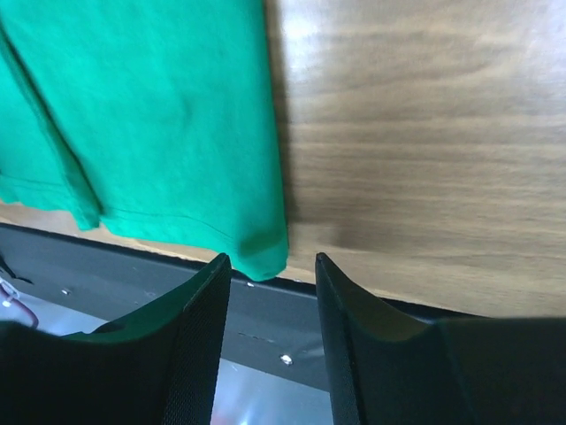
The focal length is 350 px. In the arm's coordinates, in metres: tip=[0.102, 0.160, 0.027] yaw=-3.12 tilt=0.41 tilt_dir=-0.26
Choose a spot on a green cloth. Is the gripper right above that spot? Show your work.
Green cloth: at (138, 119)
Spot straight below the gripper: (280, 243)
Gap right in the image ≈ -0.065 m
Gap up in the image ≈ 0.046 m
Image right, in the arm's axes = (cos(yaw), sin(yaw)) = (cos(-3.12), sin(-3.12)) = (-1.000, -0.022)
Image up, in the arm's axes = (-sin(yaw), cos(yaw)) = (0.022, -1.000)
Move = gap right × image right + gap up × image up = -0.065 × (-1.000, -0.022) + 0.046 × (0.022, -1.000) = (0.066, -0.045) m
Target = tip + move = (0.102, 0.160) + (0.066, -0.045) = (0.168, 0.115) m
Distance to move = √(0.066² + (-0.045)²) = 0.080 m
Lined up (within 0.02 m)? 0.080 ≥ 0.02, so no
